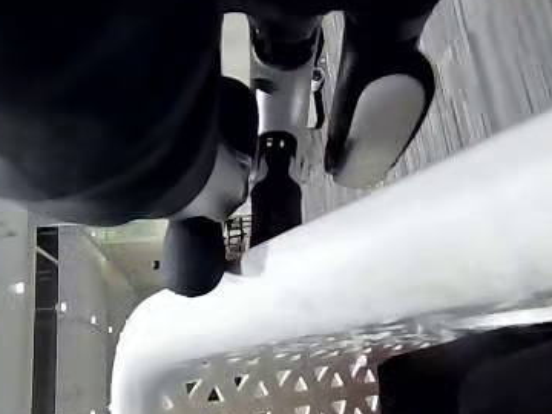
camera range to pixel (483, 333):
0.167 m
camera range to pixel (344, 227):
0.085 m
camera range to pixel (259, 238):
0.126 m
